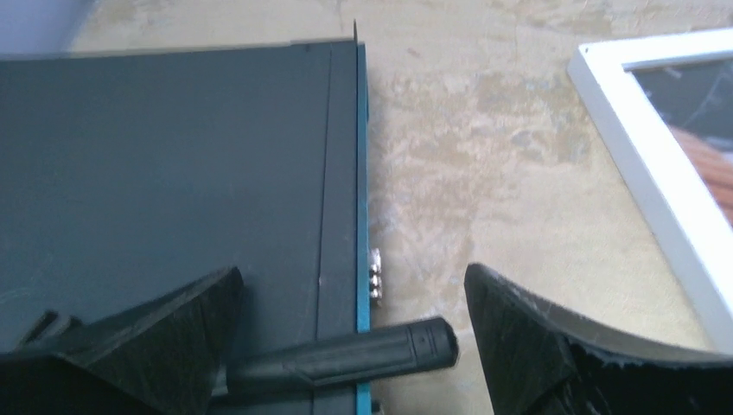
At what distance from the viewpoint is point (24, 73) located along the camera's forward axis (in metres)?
0.226

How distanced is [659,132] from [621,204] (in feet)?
0.162

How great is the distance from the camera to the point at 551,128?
24.1 cm

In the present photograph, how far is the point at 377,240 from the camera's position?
0.207m

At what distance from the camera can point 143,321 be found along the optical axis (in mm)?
89

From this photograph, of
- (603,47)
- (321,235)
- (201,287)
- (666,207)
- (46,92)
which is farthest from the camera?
(603,47)

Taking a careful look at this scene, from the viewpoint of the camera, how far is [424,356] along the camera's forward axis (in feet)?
0.421

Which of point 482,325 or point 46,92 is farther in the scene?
point 46,92

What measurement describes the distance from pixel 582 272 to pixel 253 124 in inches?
7.44

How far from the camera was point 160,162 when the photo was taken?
0.613 feet

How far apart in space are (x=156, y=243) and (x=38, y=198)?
0.236 feet

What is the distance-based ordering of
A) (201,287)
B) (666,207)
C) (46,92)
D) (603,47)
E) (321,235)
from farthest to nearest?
(603,47) → (46,92) → (666,207) → (321,235) → (201,287)

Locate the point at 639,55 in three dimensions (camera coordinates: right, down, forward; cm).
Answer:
(17.9, -10.4, 24.6)

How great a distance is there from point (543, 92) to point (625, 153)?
0.070 meters

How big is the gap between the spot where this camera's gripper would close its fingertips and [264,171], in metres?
0.071

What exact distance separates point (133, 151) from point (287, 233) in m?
0.099

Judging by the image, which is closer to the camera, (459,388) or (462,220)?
(459,388)

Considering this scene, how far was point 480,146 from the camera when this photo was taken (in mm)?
236

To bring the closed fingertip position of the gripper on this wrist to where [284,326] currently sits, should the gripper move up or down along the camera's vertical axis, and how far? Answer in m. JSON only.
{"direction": "down", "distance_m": 0.020}

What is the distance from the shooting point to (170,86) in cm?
21.5

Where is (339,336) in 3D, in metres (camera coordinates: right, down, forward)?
(-0.012, 0.046, 0.136)

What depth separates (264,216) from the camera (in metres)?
0.168

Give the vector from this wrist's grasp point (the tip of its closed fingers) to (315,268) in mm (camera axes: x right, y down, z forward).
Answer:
(-16, -1, 7)

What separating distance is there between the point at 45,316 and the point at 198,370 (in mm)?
80

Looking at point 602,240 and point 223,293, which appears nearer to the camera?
point 223,293

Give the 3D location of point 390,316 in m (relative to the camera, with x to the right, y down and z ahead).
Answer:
(0.009, 0.053, 0.186)

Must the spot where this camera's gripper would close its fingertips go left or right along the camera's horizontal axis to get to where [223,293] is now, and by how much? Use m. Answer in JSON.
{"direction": "left", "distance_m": 0.045}
